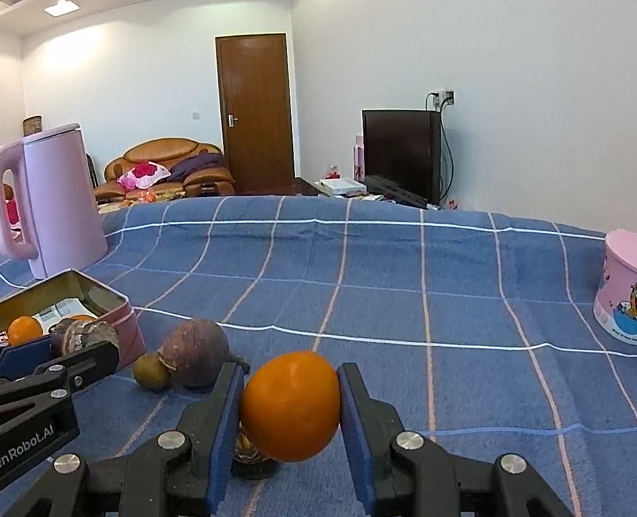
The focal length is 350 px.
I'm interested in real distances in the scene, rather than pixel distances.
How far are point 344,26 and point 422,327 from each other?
9.447ft

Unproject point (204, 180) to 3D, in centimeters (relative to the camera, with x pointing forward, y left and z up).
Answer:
(318.2, 107.0, 75.8)

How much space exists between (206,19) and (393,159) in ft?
11.033

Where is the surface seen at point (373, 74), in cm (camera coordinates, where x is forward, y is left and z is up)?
(216.9, -40.0, 126.1)

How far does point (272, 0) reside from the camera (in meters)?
3.578

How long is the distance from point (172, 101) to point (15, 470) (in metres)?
4.422

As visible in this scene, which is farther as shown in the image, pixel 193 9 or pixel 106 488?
pixel 193 9

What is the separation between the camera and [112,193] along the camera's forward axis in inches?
115.42

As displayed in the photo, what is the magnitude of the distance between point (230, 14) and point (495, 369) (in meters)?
4.668

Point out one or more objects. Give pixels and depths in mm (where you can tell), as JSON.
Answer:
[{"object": "small greenish-brown fruit", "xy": [151, 371], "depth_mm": 212}, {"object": "pink cartoon cup", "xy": [636, 288]}]

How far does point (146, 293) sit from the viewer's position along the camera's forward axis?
0.352 metres

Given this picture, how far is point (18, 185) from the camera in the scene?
0.343m

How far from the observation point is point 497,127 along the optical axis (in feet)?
4.123

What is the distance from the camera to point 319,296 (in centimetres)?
34.2

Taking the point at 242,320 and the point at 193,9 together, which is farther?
the point at 193,9

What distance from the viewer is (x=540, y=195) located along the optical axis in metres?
1.109

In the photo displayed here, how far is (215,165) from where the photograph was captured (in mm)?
3461

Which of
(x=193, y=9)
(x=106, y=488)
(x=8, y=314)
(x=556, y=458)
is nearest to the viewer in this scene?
(x=106, y=488)
